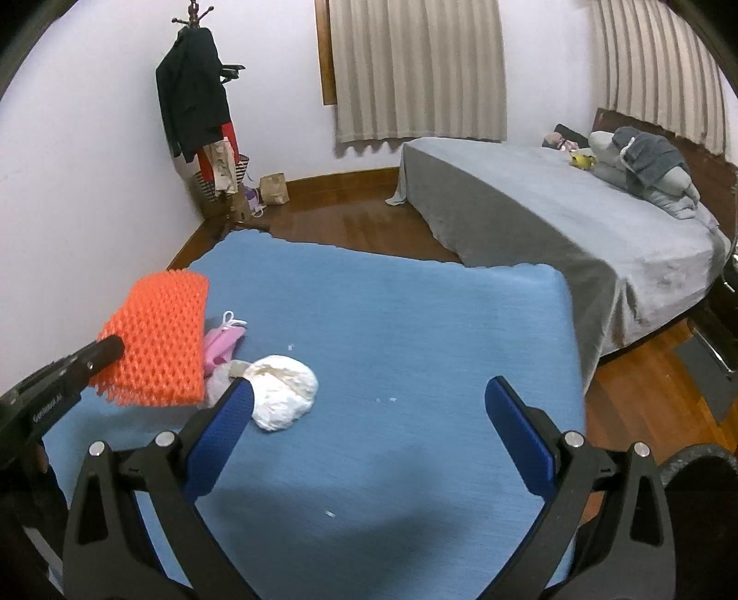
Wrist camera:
further back: the spot at pixel (358, 337) or the spot at pixel (312, 113): the spot at pixel (312, 113)
the spot at pixel (501, 176) depth value: 89.6cm
camera range to the spot at pixel (382, 445): 18.6cm
distant one of the spot at pixel (308, 168), the spot at pixel (182, 315): the spot at pixel (308, 168)
the spot at pixel (296, 436) distance to camera: 19.5cm
